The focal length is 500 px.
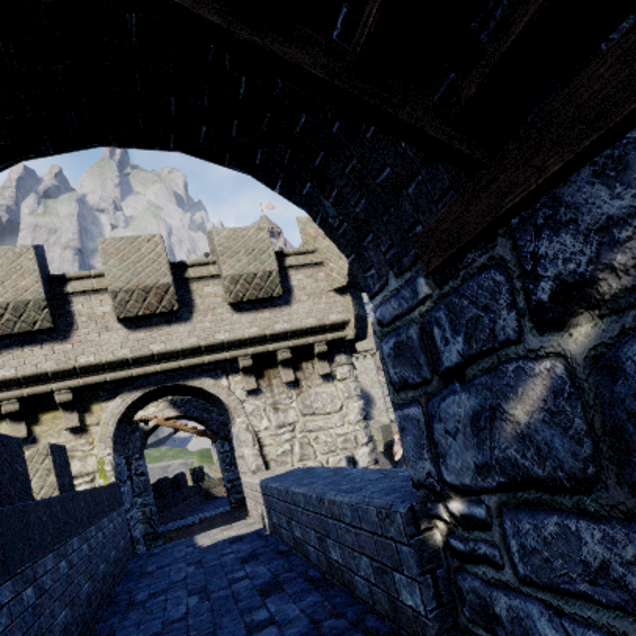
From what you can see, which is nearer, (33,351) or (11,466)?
(11,466)

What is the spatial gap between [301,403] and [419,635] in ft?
33.4

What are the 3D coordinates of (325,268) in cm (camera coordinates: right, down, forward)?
(27, -126, 1394)

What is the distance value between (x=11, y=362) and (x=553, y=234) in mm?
12248

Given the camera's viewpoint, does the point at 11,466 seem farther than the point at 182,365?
No

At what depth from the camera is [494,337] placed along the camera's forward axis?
222 centimetres

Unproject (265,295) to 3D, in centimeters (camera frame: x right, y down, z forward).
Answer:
(-124, -49, 1306)

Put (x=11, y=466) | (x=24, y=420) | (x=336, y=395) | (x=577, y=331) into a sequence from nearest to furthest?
1. (x=577, y=331)
2. (x=11, y=466)
3. (x=24, y=420)
4. (x=336, y=395)

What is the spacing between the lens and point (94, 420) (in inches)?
473

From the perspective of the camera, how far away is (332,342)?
45.5ft

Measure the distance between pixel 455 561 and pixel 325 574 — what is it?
3.14 meters

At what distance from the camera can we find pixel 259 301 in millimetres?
13240

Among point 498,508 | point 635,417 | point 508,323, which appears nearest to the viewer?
point 635,417

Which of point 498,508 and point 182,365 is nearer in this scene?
point 498,508

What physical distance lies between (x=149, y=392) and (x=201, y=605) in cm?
747

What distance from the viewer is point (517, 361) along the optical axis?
6.83 feet

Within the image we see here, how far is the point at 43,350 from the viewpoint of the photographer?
38.6ft

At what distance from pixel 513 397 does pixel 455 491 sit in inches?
35.5

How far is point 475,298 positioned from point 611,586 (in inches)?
52.9

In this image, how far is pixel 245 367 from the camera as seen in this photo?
12.9 meters

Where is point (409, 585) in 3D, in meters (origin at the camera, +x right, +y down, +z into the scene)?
(0.62, 1.82, 3.15)

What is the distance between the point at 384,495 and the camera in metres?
3.73

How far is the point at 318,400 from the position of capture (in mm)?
13394
